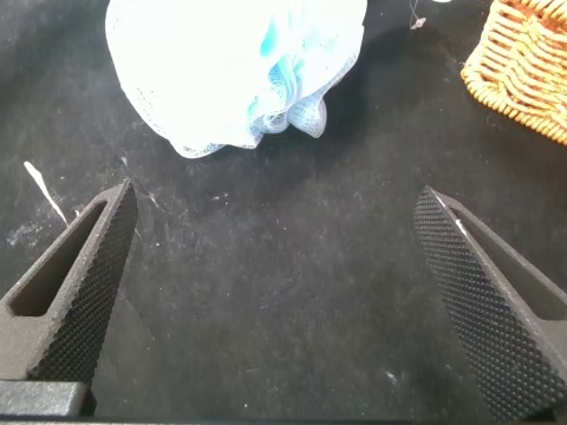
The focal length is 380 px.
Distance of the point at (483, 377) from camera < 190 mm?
yes
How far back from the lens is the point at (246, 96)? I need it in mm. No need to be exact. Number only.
187
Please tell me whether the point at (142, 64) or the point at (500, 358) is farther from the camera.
point at (142, 64)
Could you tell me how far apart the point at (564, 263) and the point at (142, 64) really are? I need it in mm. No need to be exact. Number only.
220
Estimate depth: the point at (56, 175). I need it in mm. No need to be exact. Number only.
262
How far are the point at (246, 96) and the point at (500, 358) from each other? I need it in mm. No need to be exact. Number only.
148
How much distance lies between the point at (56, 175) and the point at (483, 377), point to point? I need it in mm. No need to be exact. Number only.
277
